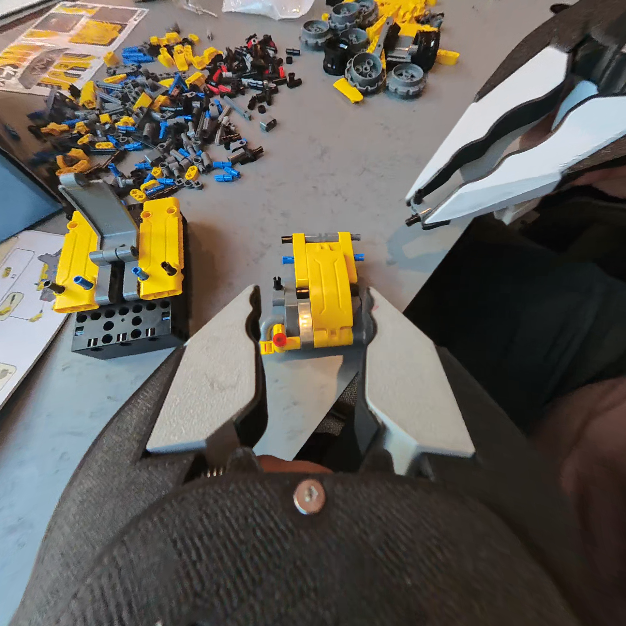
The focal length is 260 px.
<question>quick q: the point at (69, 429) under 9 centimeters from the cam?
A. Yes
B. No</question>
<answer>B. No</answer>
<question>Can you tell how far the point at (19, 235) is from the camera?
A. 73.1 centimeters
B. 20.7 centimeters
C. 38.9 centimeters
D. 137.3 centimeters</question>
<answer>B. 20.7 centimeters</answer>
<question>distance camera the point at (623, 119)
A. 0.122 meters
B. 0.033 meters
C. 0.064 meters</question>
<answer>A. 0.122 meters</answer>
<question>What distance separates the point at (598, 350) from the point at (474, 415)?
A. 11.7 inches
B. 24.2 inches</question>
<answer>A. 11.7 inches</answer>
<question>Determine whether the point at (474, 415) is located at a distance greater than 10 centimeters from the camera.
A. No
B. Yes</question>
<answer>A. No</answer>
